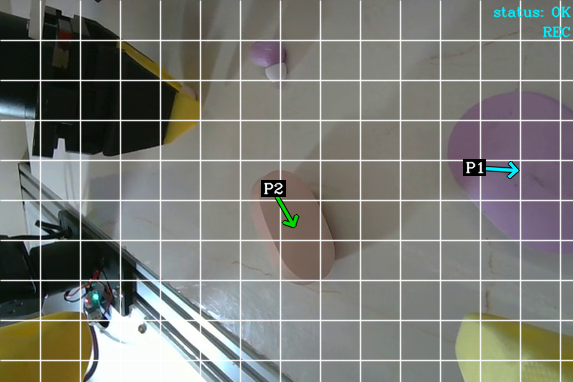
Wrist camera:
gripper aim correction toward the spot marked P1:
8.1 centimetres right; 2.5 centimetres up.
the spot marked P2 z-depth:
18.3 centimetres.
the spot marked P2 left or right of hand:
Right.
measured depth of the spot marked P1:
12.3 centimetres.
